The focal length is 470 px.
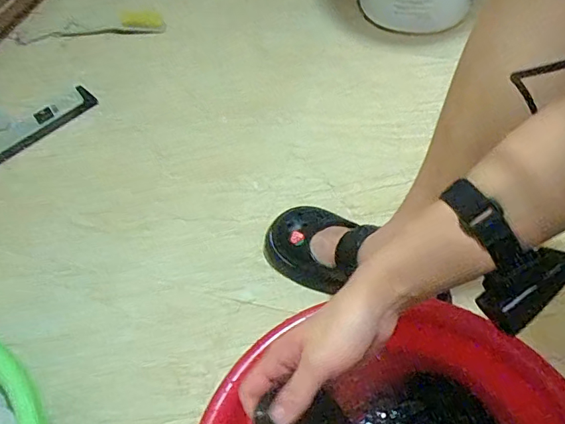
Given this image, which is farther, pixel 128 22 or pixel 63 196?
pixel 128 22

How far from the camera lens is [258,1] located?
1060 mm

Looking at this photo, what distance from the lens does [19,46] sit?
3.175 feet

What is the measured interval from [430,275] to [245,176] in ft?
1.559

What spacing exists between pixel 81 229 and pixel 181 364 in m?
0.264

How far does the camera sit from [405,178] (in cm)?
74.5

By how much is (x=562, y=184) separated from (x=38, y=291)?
0.640 metres

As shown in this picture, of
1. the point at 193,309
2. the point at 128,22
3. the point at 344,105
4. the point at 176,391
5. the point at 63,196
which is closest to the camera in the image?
the point at 176,391

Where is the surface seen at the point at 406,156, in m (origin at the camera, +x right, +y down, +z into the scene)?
(0.205, -0.091, 0.770)

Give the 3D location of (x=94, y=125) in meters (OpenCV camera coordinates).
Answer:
(-0.336, -0.154, 0.845)

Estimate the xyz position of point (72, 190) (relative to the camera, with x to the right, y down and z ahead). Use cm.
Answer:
(-33.2, -3.4, 75.1)

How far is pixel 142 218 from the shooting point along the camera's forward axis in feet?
2.344

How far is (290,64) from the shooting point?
0.897 m

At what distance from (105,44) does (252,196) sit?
519mm

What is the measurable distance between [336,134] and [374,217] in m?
0.183

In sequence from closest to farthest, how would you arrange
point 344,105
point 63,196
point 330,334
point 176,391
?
point 330,334
point 176,391
point 63,196
point 344,105

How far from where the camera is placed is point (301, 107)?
844 millimetres

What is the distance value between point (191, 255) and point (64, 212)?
21.4 cm

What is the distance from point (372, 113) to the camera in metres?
0.836

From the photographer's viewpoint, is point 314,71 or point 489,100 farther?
point 314,71

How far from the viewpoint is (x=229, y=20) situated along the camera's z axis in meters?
1.023

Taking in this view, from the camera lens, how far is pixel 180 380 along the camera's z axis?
57.8cm

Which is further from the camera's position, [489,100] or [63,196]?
[63,196]
